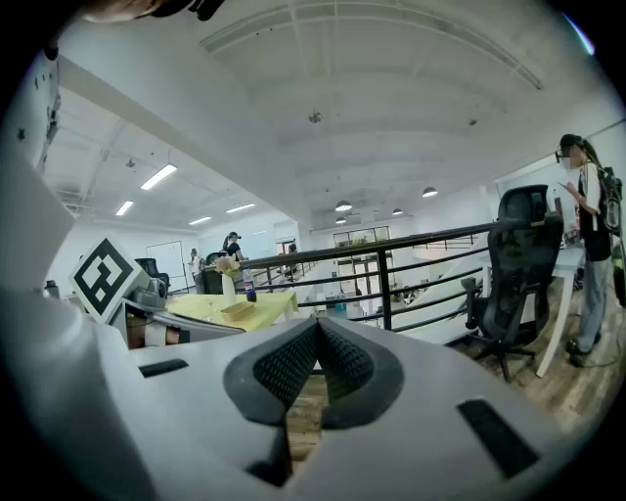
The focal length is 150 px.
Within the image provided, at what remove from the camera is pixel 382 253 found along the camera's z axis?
3.410 ft

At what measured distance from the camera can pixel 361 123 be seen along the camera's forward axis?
8.197 ft

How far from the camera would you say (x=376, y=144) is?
3.150 m

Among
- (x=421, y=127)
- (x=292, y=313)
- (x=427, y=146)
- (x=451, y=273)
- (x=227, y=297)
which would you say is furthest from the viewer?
(x=427, y=146)

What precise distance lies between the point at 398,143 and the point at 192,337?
4.639 m

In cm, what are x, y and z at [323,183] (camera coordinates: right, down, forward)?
(26.7, -216.0, 480.5)

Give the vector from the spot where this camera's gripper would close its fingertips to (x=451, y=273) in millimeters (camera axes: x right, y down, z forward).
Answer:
(2489, 438, 2005)

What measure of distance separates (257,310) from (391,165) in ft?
17.135

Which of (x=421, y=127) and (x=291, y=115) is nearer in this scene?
(x=291, y=115)

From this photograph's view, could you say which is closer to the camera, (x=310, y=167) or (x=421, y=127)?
(x=421, y=127)

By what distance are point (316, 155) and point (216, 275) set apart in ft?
11.590

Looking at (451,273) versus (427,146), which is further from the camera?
(427,146)

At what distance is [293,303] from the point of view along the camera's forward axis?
39.27 inches

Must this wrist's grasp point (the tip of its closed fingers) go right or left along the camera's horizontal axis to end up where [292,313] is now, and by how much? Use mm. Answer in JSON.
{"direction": "left", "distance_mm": 151}

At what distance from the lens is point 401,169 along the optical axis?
14.013ft

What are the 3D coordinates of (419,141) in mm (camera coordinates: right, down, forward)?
(2712, -2758, 2899)

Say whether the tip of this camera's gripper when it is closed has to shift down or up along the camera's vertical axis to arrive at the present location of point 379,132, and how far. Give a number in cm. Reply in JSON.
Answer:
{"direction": "up", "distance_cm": 268.7}

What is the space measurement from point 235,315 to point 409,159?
538.5 centimetres

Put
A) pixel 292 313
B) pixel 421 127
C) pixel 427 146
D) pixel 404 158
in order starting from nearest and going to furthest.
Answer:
pixel 292 313 < pixel 421 127 < pixel 427 146 < pixel 404 158

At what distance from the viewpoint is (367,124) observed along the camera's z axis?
2.519 m

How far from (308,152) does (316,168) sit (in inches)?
29.66

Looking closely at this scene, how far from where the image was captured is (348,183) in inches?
195.91

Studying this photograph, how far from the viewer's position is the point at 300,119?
2271mm

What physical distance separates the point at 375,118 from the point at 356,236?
5.417 meters

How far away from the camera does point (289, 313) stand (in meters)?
0.949

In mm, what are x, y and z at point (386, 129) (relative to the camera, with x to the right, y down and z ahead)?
(1624, -2666, 2645)

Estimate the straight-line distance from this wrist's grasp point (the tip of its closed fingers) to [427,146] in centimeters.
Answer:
511.2
